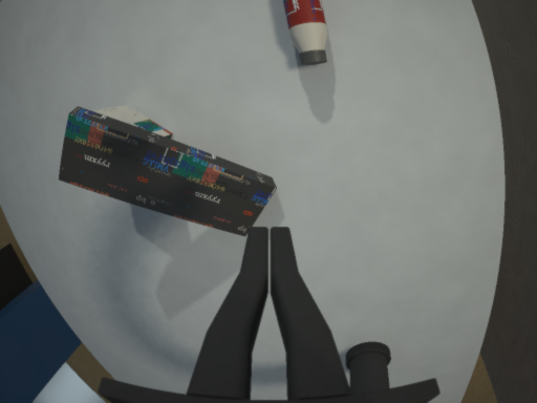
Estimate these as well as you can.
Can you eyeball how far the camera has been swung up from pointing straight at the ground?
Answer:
25 deg.
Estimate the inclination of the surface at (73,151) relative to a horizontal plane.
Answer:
29 deg.
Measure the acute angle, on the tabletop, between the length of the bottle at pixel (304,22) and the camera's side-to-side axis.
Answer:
80 deg.
